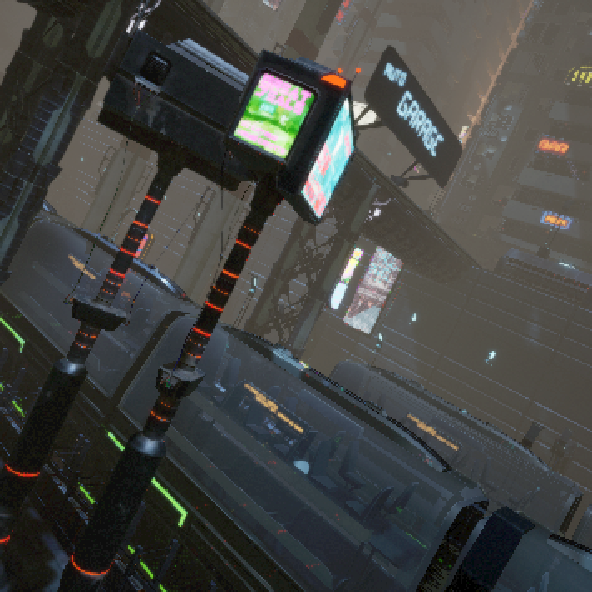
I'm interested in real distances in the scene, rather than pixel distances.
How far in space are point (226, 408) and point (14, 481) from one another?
439 centimetres

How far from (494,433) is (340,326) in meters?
23.2

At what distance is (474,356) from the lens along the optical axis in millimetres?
32696

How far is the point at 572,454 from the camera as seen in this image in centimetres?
2829

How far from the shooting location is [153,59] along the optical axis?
26.9ft

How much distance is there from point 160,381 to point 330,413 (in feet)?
20.0

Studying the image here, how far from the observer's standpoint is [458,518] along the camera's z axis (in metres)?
8.80

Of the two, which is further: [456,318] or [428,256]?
[456,318]

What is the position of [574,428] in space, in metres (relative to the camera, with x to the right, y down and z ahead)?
(15.22, 7.13, 28.57)

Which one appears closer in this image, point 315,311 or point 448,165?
point 448,165

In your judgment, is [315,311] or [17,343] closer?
[17,343]

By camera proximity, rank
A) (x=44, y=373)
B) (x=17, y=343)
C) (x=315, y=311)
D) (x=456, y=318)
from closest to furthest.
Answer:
(x=44, y=373) → (x=17, y=343) → (x=315, y=311) → (x=456, y=318)

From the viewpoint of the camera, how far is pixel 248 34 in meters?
72.6

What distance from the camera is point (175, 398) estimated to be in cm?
748

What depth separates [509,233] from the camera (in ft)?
141

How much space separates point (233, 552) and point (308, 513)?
2.63m

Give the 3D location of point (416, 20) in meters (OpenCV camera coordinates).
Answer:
(13.01, -29.59, 55.12)

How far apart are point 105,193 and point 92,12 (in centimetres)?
2524

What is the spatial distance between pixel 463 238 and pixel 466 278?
15.0 meters

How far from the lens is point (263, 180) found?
7.27 metres

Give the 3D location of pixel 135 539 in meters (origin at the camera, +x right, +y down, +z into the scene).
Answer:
(-3.52, 5.37, 12.27)

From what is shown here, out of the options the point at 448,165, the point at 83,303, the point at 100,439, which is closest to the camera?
the point at 83,303

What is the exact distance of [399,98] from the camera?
18.4 meters
